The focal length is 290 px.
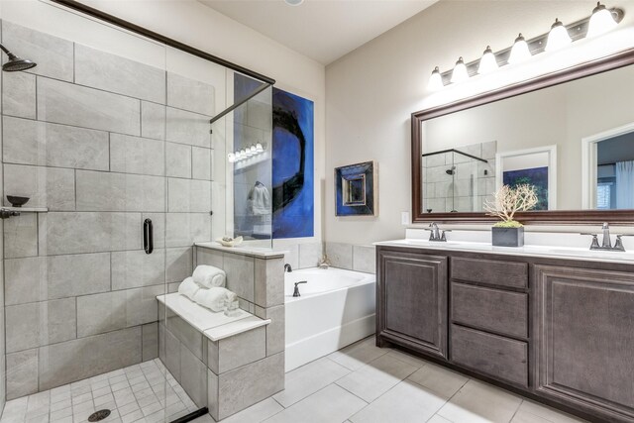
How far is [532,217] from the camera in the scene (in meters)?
2.02

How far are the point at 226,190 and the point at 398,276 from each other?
1.60 meters

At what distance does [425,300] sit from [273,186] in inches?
70.4

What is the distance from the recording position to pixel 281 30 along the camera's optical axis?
9.56 ft

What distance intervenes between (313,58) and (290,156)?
126 cm

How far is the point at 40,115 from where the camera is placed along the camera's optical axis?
1.71 metres

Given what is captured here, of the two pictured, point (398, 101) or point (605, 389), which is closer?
point (605, 389)

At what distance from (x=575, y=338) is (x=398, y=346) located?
1185 mm

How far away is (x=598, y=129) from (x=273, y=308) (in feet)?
7.54

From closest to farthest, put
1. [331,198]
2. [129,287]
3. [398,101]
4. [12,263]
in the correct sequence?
1. [12,263]
2. [129,287]
3. [398,101]
4. [331,198]

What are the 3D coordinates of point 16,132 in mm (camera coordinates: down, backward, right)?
(-455, -1650, -1726)

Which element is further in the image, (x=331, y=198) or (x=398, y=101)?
(x=331, y=198)

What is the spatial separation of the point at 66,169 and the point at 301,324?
6.12ft

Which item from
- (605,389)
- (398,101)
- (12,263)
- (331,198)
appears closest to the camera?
(605,389)

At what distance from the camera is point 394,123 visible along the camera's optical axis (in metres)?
2.87

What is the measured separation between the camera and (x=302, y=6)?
257 centimetres

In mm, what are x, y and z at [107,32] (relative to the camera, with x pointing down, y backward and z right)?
(-1197, -1918, -1398)

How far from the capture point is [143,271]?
7.02 ft

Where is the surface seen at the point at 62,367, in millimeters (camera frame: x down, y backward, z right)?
(979, -1809, -1599)

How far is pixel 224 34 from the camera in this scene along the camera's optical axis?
2.73m

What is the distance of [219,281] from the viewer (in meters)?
2.02

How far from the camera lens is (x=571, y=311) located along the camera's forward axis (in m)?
1.49

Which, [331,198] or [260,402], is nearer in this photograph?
[260,402]
